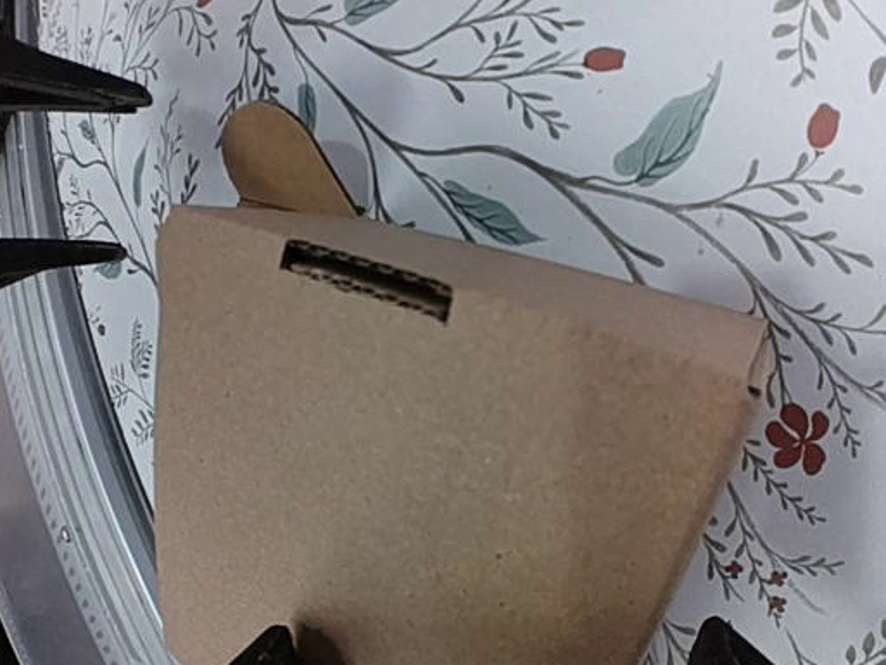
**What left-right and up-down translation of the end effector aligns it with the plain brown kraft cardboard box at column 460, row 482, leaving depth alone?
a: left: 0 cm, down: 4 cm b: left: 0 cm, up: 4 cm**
b

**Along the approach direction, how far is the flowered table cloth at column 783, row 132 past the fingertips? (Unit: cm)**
5 cm

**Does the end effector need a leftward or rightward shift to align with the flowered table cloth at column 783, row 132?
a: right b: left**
a

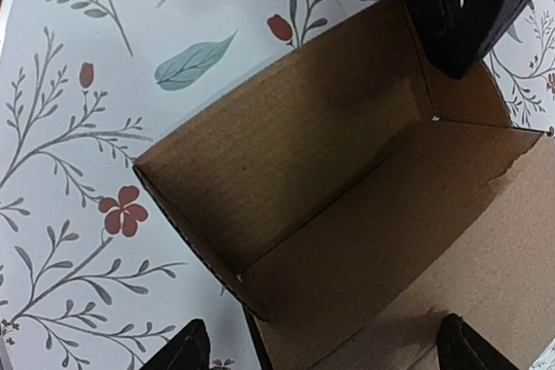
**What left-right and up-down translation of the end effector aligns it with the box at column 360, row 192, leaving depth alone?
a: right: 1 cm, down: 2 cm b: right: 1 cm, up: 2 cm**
b

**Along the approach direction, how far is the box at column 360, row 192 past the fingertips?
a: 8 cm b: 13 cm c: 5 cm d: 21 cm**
c

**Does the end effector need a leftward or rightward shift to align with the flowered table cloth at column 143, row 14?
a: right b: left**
b

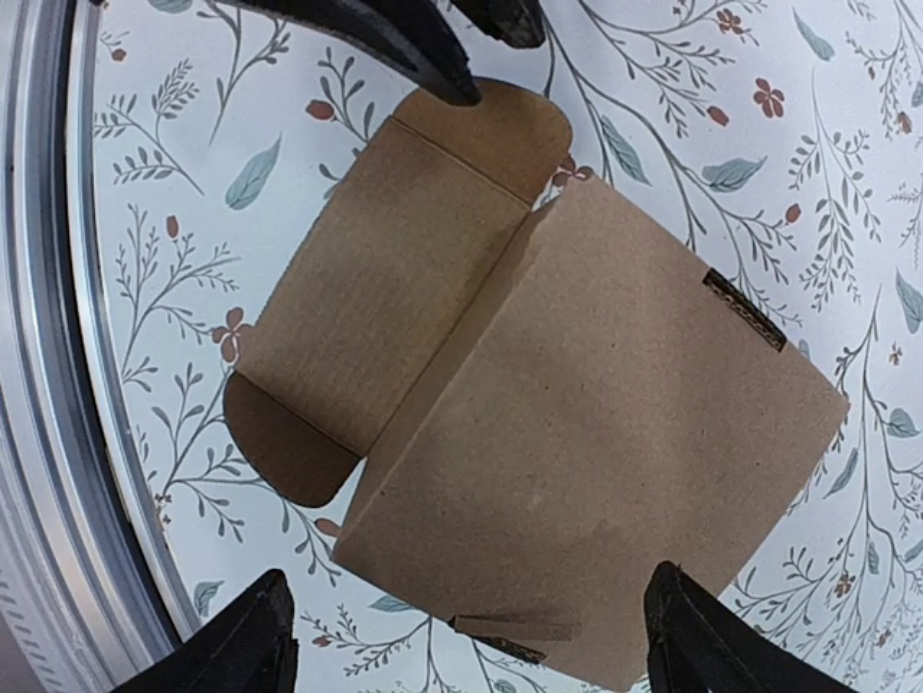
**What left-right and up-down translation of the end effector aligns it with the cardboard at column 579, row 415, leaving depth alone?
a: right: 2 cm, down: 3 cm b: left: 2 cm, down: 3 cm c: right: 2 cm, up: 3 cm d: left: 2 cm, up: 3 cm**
c

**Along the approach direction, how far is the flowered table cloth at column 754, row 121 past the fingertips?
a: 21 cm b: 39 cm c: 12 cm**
c

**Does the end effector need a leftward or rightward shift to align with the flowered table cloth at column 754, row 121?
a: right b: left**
a

